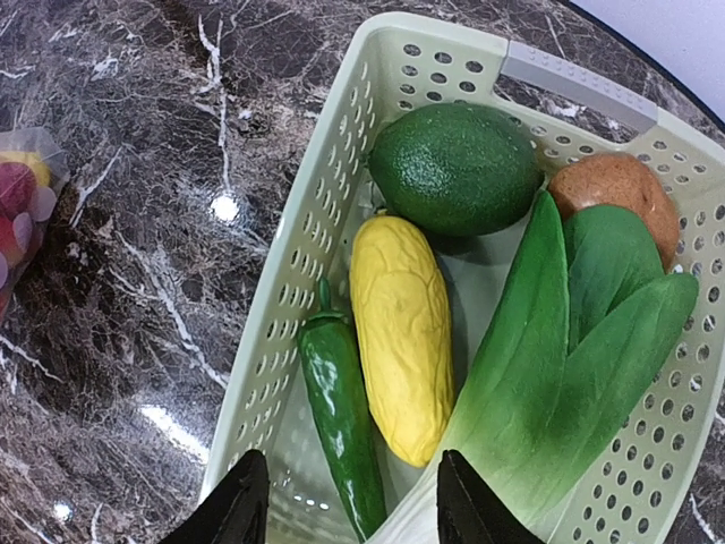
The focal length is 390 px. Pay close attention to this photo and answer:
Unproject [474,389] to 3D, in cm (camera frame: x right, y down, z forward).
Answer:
(5.0, 4.8, 15.0)

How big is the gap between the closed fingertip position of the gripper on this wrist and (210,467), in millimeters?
70

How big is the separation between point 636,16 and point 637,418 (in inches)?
11.95

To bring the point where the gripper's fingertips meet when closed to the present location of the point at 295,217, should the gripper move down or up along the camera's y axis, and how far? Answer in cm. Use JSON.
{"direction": "up", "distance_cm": 7.2}

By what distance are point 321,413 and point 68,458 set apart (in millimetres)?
219

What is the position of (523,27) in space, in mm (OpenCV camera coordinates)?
(127, -180, 227)

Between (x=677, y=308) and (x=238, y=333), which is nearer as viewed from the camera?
(x=677, y=308)

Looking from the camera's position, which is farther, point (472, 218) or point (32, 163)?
point (32, 163)

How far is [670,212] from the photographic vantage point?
150 mm

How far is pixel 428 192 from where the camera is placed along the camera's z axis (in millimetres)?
167

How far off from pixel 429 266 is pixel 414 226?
0.079 ft

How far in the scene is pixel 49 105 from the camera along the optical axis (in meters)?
0.254

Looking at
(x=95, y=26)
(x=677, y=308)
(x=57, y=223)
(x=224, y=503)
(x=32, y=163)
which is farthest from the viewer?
(x=95, y=26)

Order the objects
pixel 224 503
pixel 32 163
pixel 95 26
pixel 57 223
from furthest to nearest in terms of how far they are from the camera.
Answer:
pixel 95 26 > pixel 57 223 > pixel 32 163 > pixel 224 503

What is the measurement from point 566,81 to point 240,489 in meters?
0.189

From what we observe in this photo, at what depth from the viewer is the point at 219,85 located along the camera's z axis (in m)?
0.238

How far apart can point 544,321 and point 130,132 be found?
0.935 feet

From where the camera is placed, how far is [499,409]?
0.134 metres

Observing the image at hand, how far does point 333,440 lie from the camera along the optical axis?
0.595 feet

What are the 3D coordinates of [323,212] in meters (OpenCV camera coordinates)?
(-0.012, -0.026, 0.169)

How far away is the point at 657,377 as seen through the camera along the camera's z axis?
161 mm

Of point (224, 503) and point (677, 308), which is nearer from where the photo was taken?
point (224, 503)

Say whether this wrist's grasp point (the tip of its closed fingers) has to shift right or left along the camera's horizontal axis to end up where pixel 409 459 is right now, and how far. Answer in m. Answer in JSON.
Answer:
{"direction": "right", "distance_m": 0.027}

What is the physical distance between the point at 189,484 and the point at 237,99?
25.7 centimetres

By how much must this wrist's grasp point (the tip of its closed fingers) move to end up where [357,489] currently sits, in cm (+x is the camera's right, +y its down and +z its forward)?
(0.3, 6.0, 8.6)

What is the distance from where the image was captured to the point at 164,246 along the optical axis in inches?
9.01

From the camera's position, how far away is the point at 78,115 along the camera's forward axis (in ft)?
0.815
